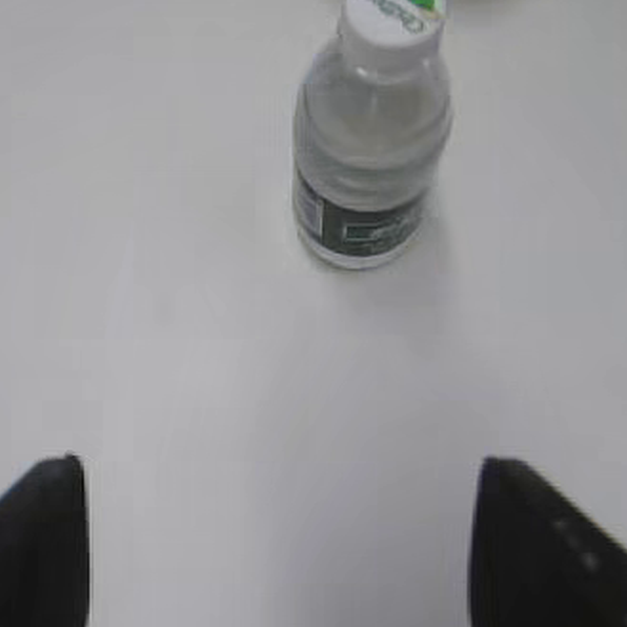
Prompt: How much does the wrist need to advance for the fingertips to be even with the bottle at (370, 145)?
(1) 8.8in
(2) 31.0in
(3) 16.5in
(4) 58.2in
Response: 1

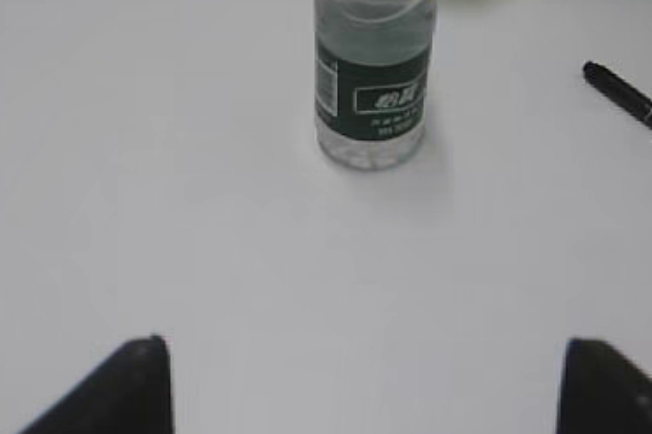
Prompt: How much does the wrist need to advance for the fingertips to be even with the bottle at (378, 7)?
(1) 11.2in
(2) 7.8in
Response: 1

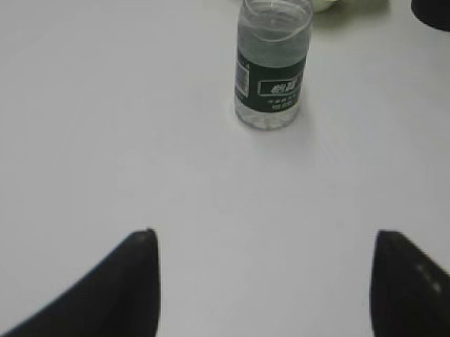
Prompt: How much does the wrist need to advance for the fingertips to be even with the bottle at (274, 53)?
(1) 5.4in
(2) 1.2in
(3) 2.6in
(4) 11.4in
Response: 4

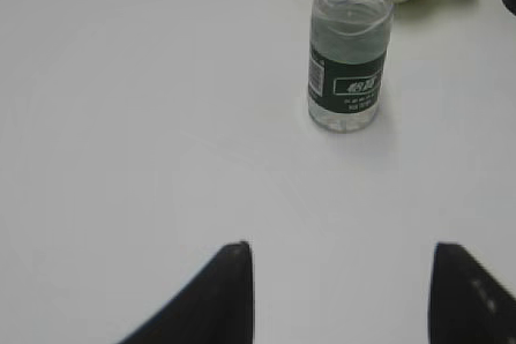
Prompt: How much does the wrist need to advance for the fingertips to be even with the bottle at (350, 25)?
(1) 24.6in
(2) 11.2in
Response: 2

